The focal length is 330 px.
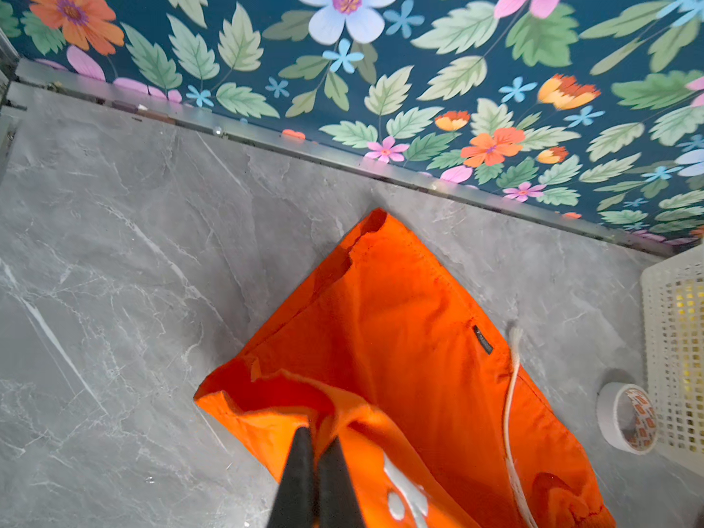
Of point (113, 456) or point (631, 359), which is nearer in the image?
point (113, 456)

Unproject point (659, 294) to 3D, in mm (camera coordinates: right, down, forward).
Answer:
(498, 45, 593)

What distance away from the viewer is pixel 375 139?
449 millimetres

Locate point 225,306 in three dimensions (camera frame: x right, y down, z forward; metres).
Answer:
(-0.146, 0.045, 0.358)

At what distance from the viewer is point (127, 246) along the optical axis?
330mm

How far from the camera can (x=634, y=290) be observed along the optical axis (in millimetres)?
622

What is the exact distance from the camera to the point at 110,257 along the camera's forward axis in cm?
32.2

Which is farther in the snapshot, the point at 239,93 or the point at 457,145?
the point at 457,145

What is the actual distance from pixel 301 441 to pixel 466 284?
1.451 ft

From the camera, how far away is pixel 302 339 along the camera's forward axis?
366mm

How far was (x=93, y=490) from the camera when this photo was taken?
285mm

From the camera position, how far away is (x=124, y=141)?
346mm

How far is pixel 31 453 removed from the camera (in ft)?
0.889

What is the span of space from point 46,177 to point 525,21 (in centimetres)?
48.5

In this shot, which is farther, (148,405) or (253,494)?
(253,494)

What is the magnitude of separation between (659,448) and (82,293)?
2.649ft

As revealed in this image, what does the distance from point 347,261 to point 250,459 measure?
0.769 ft

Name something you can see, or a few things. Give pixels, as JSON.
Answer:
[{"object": "white logo", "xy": [405, 489]}]
